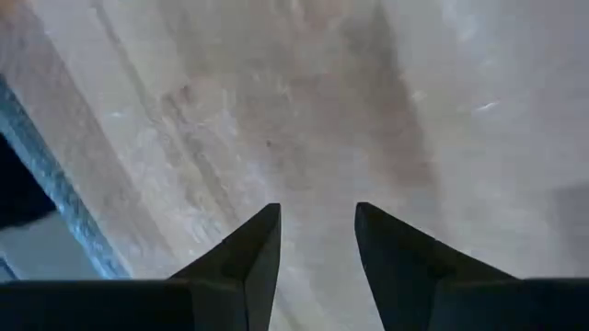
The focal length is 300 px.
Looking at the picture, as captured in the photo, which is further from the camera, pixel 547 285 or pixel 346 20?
pixel 346 20

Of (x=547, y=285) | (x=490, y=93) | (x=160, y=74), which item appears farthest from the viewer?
(x=160, y=74)

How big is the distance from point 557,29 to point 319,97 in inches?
3.55

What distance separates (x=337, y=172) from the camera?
147 millimetres

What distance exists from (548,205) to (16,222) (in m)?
0.342

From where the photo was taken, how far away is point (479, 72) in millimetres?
117

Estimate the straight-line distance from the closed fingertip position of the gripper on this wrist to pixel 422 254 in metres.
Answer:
0.046

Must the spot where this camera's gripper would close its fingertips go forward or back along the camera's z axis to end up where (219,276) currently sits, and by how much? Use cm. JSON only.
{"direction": "back", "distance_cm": 5.2}

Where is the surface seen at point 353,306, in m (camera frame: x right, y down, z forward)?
(0.035, 0.080, 0.170)

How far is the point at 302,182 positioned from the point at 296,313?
0.088 m

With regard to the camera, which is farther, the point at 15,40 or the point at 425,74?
the point at 15,40

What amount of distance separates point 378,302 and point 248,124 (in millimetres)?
101

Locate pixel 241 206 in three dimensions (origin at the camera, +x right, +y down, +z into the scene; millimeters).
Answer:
(-29, 22, 169)

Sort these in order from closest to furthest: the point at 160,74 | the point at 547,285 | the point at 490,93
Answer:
the point at 547,285
the point at 490,93
the point at 160,74

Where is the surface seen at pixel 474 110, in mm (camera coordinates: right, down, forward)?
(74, -23, 122)

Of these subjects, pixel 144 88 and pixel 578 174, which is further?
pixel 144 88

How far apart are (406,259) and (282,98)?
0.096 metres

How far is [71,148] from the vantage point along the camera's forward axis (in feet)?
0.627

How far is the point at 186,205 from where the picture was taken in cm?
18.0

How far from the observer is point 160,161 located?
0.572 ft

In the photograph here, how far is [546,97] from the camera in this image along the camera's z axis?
0.372 ft

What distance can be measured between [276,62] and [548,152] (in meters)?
0.120

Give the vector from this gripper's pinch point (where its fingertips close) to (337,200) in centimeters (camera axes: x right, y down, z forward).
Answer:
(1.2, -0.1, 4.2)

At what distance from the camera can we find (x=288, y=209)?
16.1 cm

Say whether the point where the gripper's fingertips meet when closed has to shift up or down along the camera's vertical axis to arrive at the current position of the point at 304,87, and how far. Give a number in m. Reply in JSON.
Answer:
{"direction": "up", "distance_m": 0.055}

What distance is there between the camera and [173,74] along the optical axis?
0.154 m

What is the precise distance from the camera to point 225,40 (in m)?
0.141
